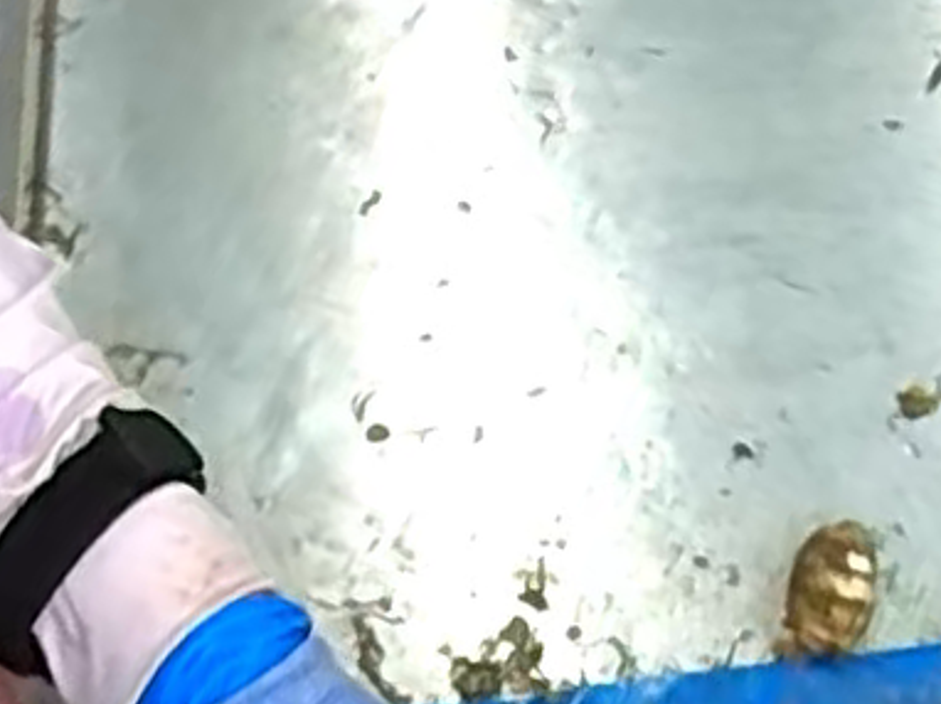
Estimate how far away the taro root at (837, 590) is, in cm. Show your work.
Edge pixels: (841, 520), (825, 658)
True size ~ 5.4 cm
Size in the image = sqrt((841 - 825)**2 + (658 - 520)**2) = 139 px
Focal length ~ 1470 px
Distance from the camera = focal length * true size / size in the image = 1470 * 5.4 / 139 = 57.1 cm
